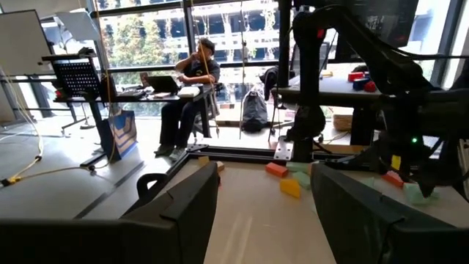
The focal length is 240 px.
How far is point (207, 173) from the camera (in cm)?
9.2
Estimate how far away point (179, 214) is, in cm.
6.2
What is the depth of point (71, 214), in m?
1.954
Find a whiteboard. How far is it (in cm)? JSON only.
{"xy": [23, 42], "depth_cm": 326.3}
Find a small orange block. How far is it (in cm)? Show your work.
Position in the image: (274, 169)
Edges: (265, 166), (286, 173)
Size in the image = sqrt((286 - 265)^2 + (173 - 166)^2) = 22 px
Actual size: about 6.5 cm
Distance from the camera = focal length * actual size / size in the image = 240 * 6.5 / 22 = 70.9 cm
